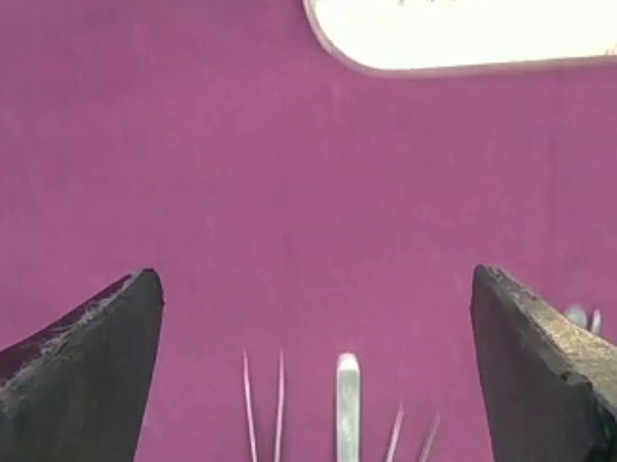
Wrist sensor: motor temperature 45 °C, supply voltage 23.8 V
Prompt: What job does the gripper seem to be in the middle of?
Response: Possibly picking up or sorting metal tools

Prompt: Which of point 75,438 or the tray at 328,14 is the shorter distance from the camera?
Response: Point 75,438.

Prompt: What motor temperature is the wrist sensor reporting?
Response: The motor temperature is 45 °C.

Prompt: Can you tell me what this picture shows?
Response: Two dark gripper fingers reach over a purple surface with several slim metal tools lying at the bottom and part of a pale, round-cornered object at the top.

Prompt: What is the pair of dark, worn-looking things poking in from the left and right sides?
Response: They are the fingers of the gripper.

